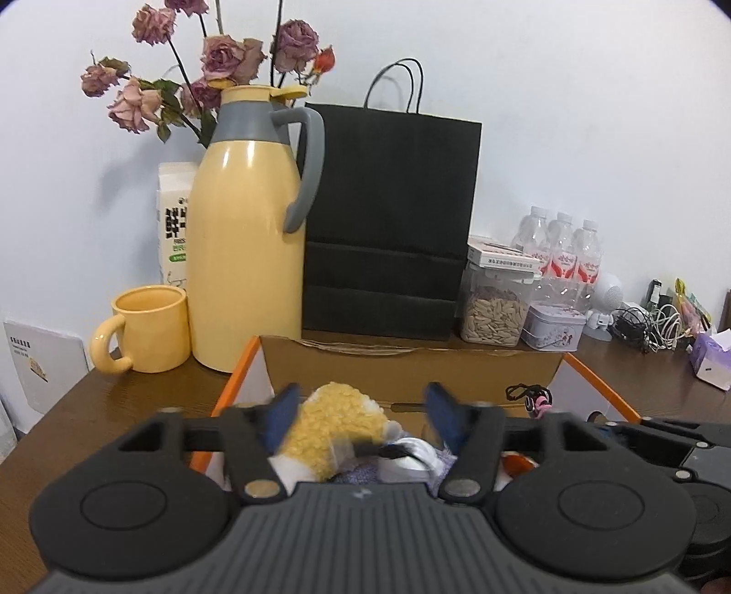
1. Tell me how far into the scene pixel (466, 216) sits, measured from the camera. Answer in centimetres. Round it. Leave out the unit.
45
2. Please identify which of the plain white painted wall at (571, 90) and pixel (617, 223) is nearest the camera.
plain white painted wall at (571, 90)
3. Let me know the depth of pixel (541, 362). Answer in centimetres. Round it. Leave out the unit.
33
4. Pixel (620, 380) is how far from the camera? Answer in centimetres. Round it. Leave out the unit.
42
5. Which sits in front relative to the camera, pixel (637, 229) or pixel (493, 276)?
pixel (493, 276)
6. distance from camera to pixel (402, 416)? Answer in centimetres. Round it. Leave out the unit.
32
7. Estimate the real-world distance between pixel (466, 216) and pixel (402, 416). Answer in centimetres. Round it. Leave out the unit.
29
